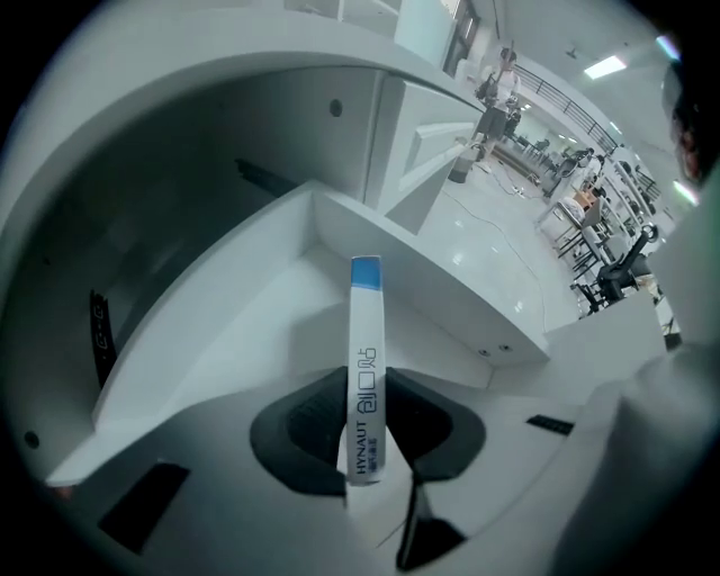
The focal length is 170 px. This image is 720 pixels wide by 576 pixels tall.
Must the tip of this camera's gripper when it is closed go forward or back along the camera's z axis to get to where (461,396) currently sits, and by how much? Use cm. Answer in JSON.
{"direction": "back", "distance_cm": 4.6}

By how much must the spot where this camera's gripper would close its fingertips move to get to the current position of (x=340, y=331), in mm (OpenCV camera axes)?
(-32, -4, 71)

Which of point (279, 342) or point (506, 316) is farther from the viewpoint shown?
point (279, 342)

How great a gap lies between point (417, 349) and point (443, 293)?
2.73 inches

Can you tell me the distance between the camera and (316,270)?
208 millimetres

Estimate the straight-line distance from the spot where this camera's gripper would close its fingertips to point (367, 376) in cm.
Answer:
1.5

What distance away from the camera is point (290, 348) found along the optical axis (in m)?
0.166

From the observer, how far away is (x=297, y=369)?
0.157 metres

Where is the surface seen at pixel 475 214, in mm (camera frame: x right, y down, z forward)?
(1000, -641, 1276)

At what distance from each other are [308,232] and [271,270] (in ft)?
0.202

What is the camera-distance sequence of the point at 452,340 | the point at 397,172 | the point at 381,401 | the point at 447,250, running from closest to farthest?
the point at 381,401 < the point at 397,172 < the point at 452,340 < the point at 447,250

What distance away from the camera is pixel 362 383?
0.094m

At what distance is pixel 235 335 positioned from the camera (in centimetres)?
15.9

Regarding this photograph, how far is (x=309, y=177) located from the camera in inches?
6.57

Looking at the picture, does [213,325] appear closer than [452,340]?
Yes

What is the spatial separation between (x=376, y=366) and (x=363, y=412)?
0.029 m

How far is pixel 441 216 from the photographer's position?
1.182 meters

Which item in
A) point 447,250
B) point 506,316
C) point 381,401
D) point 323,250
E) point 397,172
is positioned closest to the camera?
point 381,401

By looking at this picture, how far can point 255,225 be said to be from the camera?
0.127m

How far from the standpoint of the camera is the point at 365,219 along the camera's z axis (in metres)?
0.149

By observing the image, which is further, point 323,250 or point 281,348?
point 323,250

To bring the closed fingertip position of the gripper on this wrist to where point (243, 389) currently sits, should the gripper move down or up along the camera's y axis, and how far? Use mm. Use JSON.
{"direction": "down", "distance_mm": 53}

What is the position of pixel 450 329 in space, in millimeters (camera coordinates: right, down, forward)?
(103, 50, 181)

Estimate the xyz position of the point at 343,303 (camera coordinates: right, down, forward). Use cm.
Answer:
(-2.2, 1.9, 19.6)

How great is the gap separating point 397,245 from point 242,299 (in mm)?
168

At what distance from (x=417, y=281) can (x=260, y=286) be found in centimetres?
17.0

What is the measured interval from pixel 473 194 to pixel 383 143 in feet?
6.276
